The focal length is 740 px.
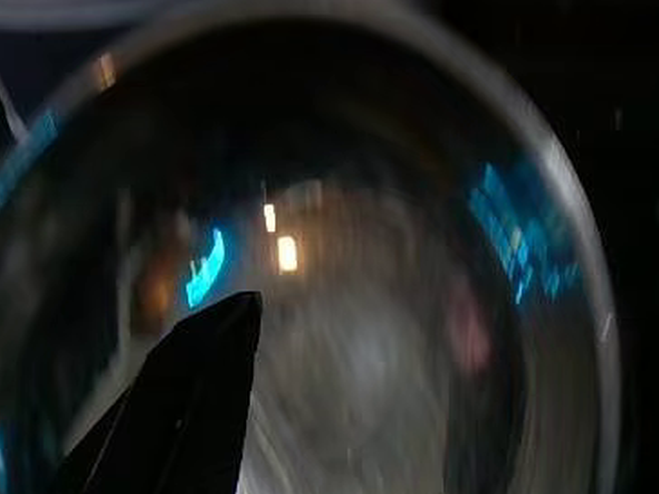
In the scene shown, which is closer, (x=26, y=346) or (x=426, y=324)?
(x=426, y=324)

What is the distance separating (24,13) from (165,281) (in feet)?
1.00

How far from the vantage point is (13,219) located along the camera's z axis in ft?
0.67

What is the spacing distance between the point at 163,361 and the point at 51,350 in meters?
0.14

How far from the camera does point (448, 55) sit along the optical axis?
0.15 m

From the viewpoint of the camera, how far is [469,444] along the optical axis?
0.17 m

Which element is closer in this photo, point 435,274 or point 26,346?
point 435,274

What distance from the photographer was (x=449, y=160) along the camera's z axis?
0.17 metres

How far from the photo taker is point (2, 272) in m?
0.21

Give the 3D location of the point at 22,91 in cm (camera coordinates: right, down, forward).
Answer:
(-20.2, -10.4, 50.4)

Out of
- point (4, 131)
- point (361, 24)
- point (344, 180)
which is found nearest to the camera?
point (361, 24)

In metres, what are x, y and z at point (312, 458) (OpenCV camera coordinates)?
(-0.004, 0.051, 0.182)

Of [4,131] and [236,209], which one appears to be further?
[4,131]

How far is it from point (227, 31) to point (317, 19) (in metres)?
0.02

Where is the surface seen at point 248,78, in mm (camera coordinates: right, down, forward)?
(-20, -42, 183)

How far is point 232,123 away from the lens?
0.20 meters

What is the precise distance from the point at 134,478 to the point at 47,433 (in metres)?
0.15

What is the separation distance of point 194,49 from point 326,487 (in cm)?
11.0

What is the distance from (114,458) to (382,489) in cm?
11.1

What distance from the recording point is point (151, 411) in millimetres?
81

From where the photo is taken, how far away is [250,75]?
0.18 metres

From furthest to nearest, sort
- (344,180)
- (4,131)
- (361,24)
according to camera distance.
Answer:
1. (4,131)
2. (344,180)
3. (361,24)

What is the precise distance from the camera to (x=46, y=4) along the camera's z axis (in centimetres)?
43.1
